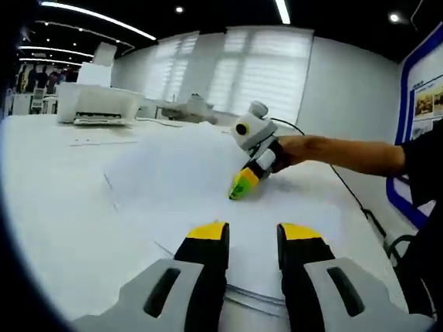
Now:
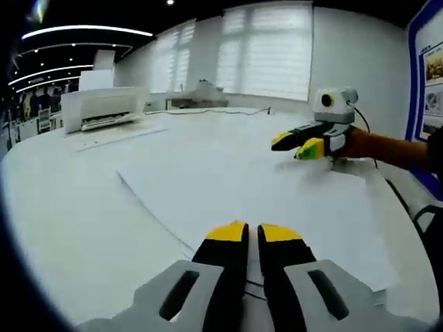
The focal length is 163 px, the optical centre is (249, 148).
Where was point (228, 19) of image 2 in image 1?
[230, 37]
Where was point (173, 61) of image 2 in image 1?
[170, 69]
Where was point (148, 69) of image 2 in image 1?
[145, 73]
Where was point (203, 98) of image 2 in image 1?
[192, 112]
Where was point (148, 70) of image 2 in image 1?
[145, 74]
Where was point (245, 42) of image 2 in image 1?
[243, 62]
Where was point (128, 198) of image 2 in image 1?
[113, 200]
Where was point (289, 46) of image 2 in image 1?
[284, 72]
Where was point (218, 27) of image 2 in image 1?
[218, 43]
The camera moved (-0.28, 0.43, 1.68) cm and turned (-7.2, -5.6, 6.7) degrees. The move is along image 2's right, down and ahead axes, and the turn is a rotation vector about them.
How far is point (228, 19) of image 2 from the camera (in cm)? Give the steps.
Match in image 1: (230, 37)
Lens distortion: too large to triangulate
Estimated depth ~ 233.7 cm
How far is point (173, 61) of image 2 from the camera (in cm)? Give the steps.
Match in image 1: (170, 69)
Lens distortion: too large to triangulate
Estimated depth ~ 304.9 cm
